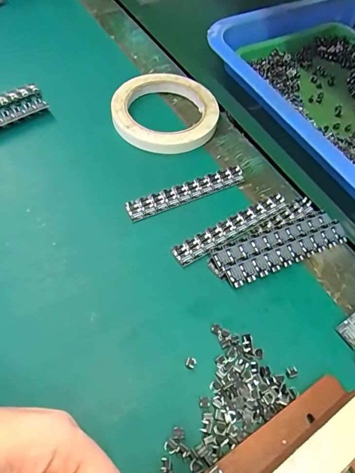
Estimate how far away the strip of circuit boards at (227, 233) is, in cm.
30.5
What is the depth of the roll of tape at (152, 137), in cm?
37.1
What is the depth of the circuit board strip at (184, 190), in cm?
32.3
